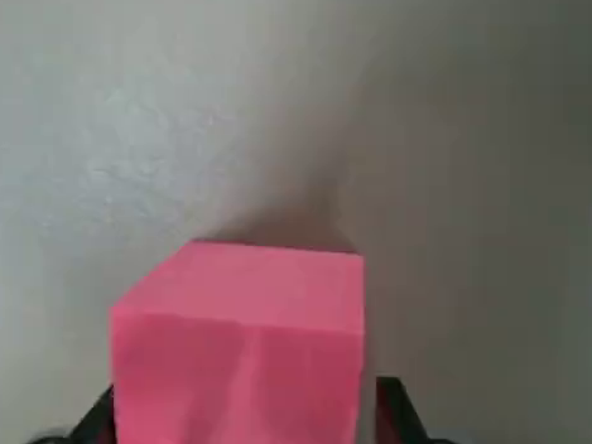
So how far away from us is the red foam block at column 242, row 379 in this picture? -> 11 centimetres
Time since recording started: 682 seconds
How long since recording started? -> It has been 682 seconds since recording started.
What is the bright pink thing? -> It is a block with flat faces.
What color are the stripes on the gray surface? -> The gray surface has no stripes; it is plain.
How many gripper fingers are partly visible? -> Two gripper fingers are partly visible.
